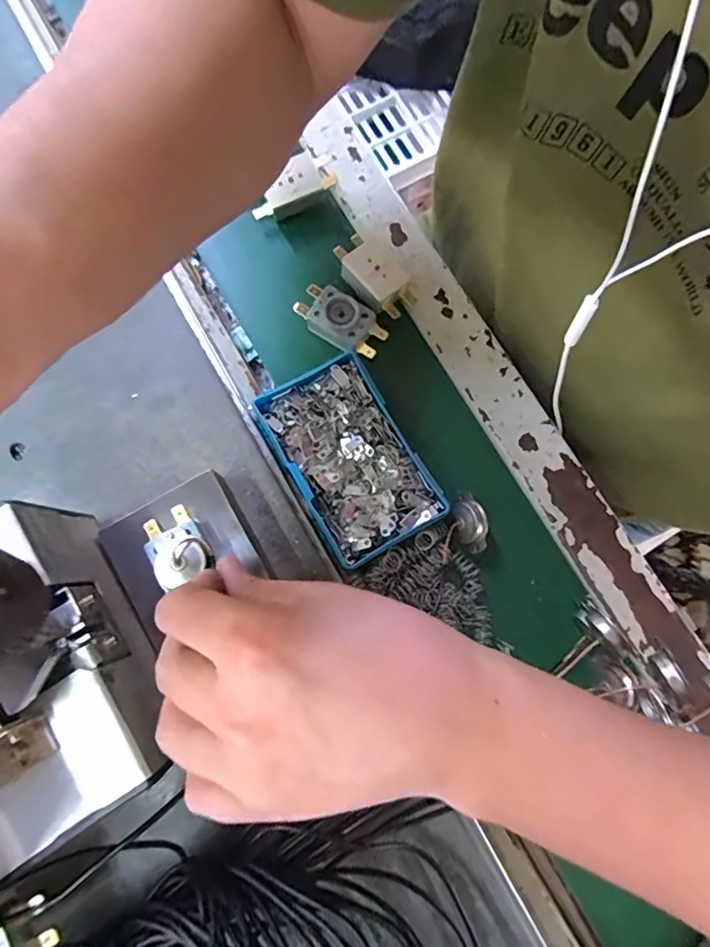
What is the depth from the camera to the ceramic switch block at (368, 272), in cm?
34.3
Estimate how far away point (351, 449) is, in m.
0.31
